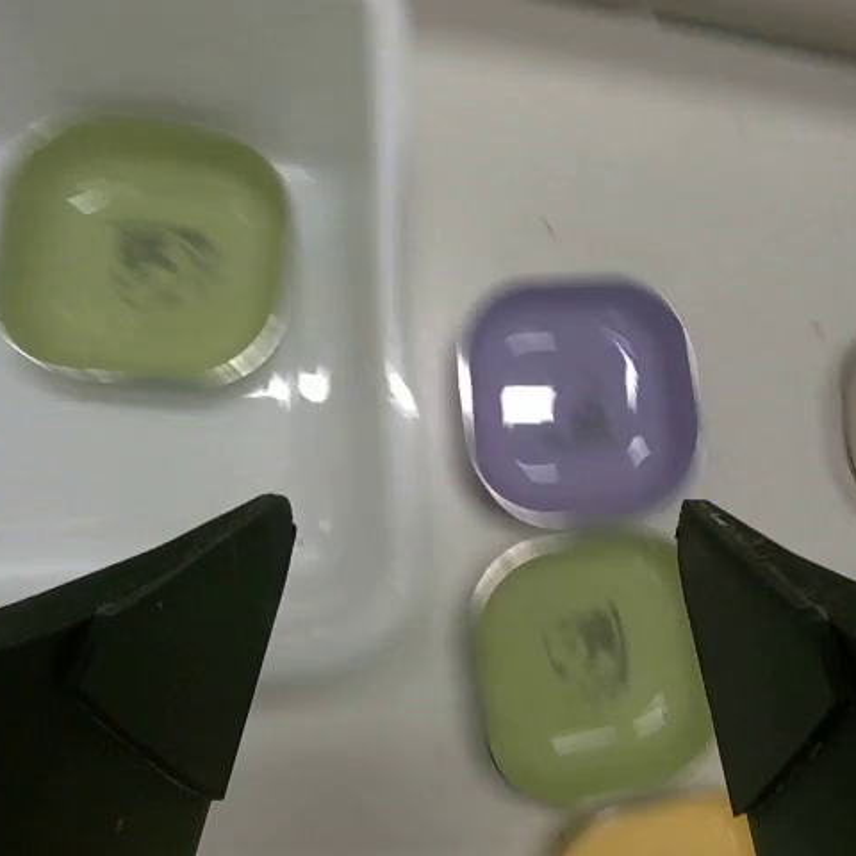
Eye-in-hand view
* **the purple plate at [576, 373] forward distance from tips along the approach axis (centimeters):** 22.7
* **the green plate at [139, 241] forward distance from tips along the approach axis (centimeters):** 23.8
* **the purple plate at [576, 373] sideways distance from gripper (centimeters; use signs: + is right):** 4.8
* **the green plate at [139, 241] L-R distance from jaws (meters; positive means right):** -0.195
